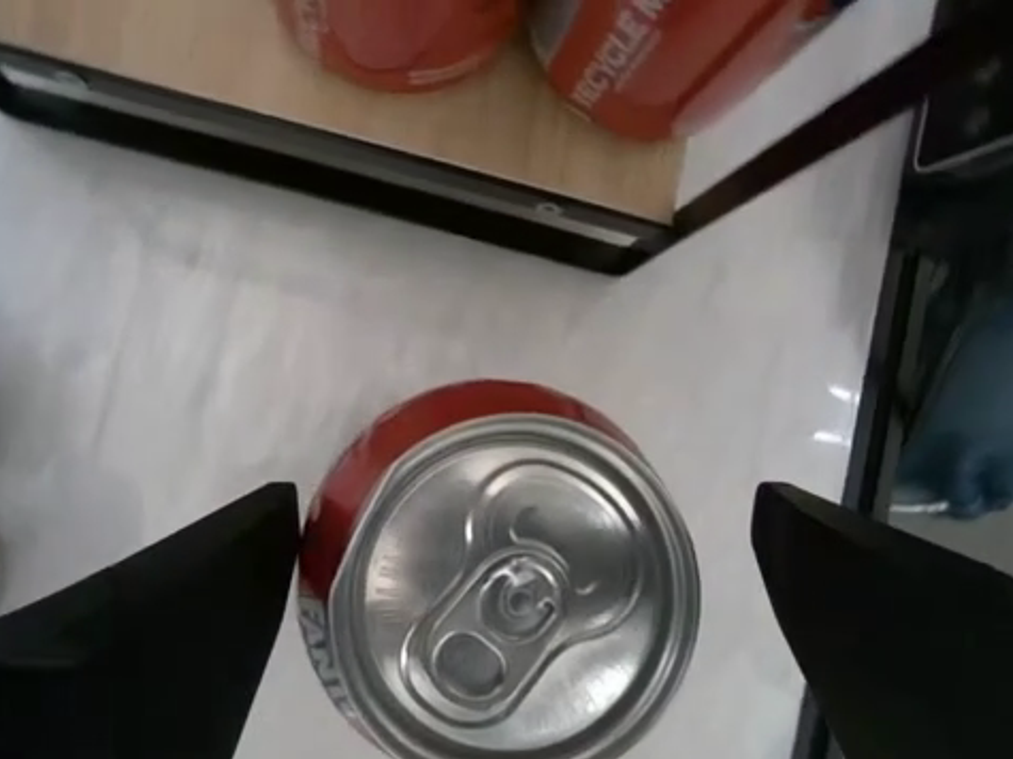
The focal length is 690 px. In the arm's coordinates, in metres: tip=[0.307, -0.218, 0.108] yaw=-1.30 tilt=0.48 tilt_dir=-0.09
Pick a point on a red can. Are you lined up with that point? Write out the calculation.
Red can: pixel (504, 576)
Going straight down, the gripper lands at: (519, 510)
Offset right in the image ≈ -0.005 m
Offset up in the image ≈ -0.008 m
Image right, in the arm's axes = (cos(yaw), sin(yaw)) = (cos(-1.30), sin(-1.30)) = (0.267, -0.964)
Image up, in the arm's axes = (-sin(yaw), cos(yaw)) = (0.964, 0.267)
Move = offset right × image right + offset up × image up = -0.005 × (0.267, -0.964) + (-0.008) × (0.964, 0.267) = (-0.009, 0.003) m
New position = tip + move = (0.307, -0.218) + (-0.009, 0.003) = (0.298, -0.215) m
Length of the move = √((-0.009)² + 0.003²) = 0.009 m
Lined up (within 0.02 m)? 0.009 < 0.02, so yes
